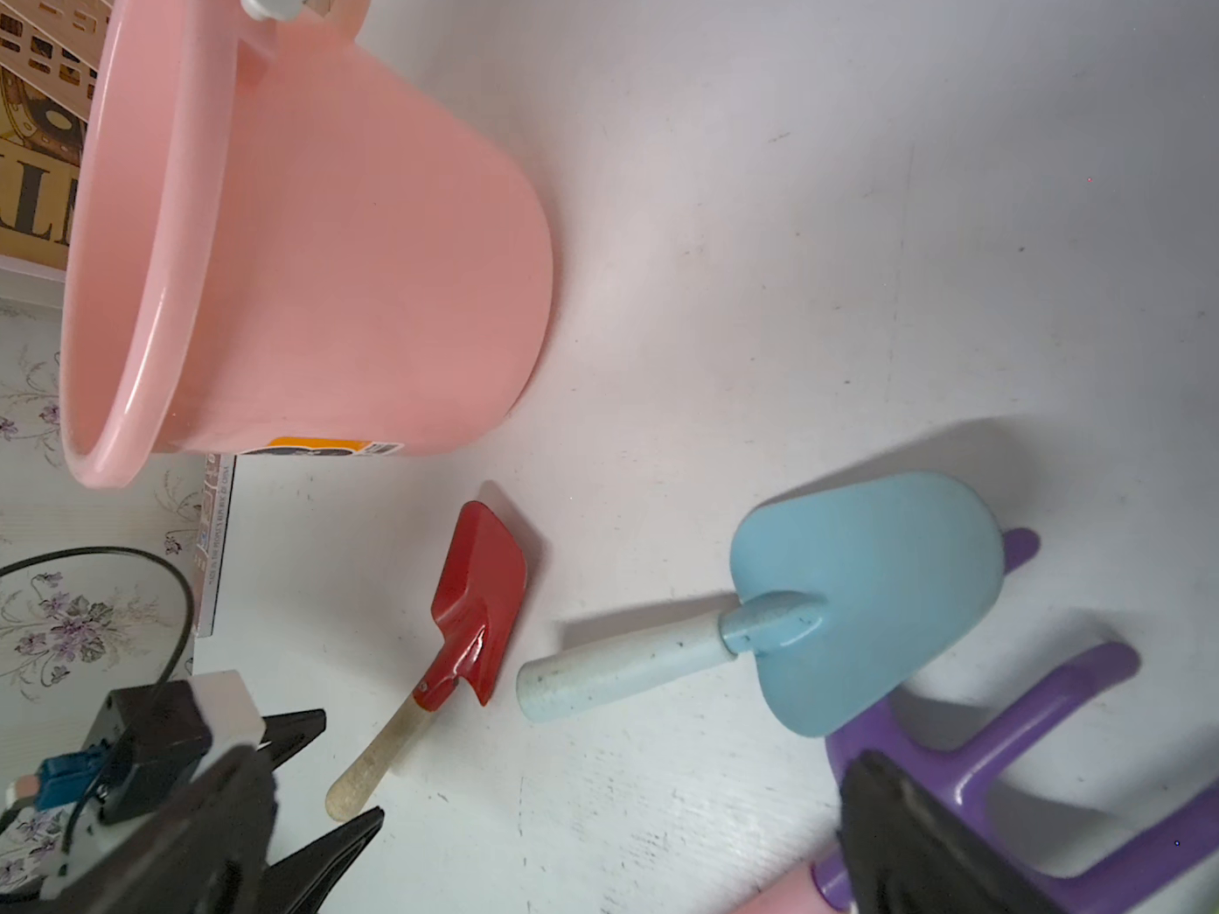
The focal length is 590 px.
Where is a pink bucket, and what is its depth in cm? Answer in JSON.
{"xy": [312, 260], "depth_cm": 20.6}
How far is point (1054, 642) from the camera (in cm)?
16.5
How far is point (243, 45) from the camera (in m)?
0.170
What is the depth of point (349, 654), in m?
0.437
